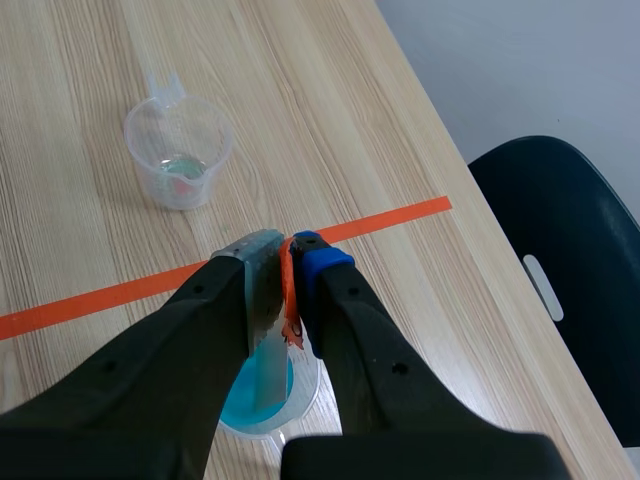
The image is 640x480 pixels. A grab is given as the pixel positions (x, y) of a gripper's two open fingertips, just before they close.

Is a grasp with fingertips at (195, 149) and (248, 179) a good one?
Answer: Yes

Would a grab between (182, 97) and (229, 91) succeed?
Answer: No

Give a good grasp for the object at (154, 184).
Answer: [[196, 146], [246, 141]]

